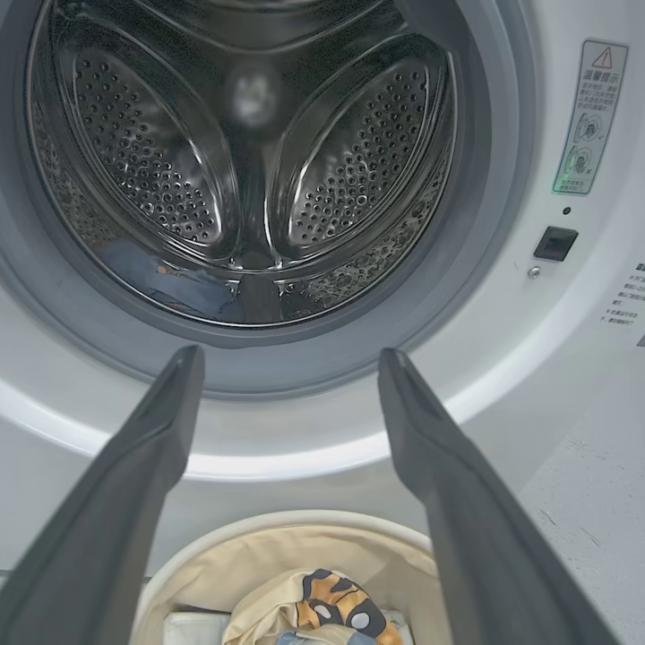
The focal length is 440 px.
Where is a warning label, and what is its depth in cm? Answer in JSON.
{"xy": [604, 55], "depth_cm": 22.0}
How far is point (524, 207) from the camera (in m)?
0.271
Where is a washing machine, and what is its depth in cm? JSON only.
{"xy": [296, 184], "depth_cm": 58.8}
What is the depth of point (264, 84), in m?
0.520
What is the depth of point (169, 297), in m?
0.396
